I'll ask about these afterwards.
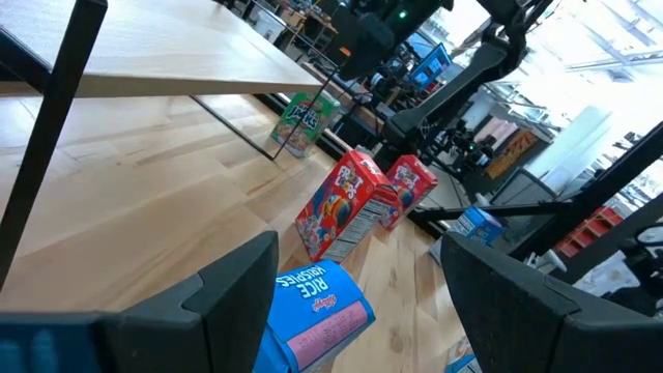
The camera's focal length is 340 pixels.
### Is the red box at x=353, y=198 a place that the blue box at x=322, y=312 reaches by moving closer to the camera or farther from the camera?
farther

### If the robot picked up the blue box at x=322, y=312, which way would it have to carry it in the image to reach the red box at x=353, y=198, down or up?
up

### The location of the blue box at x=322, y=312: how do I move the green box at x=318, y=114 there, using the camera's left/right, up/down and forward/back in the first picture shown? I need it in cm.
right 2.1 centimetres, down 18.4 centimetres, back 44.5 centimetres

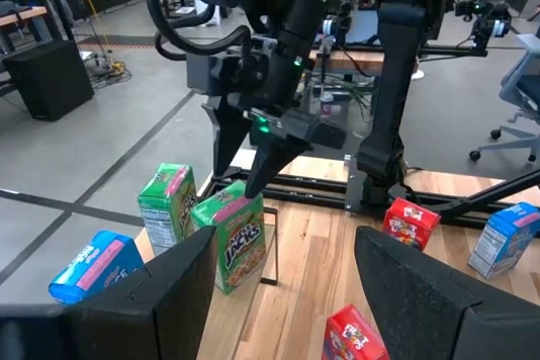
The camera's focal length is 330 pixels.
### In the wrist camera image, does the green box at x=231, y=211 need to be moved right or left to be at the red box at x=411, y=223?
right

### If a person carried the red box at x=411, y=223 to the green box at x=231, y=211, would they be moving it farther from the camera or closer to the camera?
closer

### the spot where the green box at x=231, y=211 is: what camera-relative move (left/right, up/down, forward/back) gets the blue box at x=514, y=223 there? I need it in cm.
left 42.5 centimetres, up 3.3 centimetres, back 15.9 centimetres

